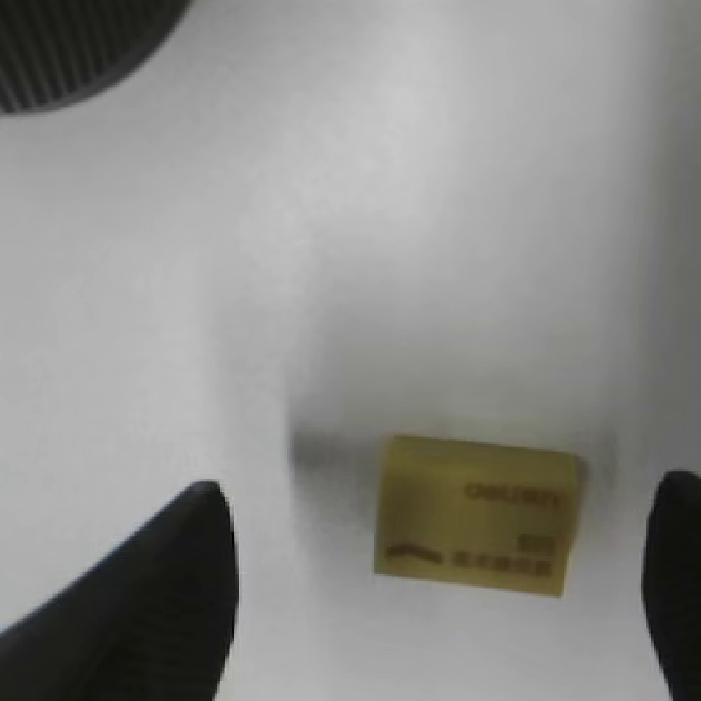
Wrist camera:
Q: For a two-finger grasp, how wide is the small yellow eraser? (in cm) Round it. Just the number.
A: 3
